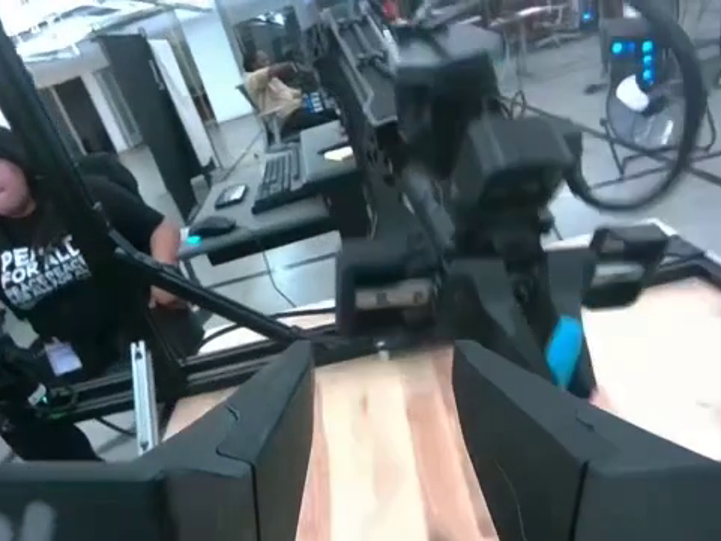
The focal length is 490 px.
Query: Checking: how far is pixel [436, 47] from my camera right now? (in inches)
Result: Pixel [436, 47] lies at roughly 11.0 in from the camera.
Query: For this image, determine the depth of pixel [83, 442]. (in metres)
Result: Measured from the camera, pixel [83, 442] is 0.694 m away.
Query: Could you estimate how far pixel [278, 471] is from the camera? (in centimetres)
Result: From the lens, pixel [278, 471] is about 7.0 cm away.
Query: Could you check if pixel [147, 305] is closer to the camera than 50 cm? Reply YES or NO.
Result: NO
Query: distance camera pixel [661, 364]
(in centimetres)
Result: In this image, the depth of pixel [661, 364] is roughly 52.6 cm.
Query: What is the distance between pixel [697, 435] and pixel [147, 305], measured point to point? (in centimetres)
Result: The Euclidean distance from pixel [697, 435] to pixel [147, 305] measures 61.5 cm.
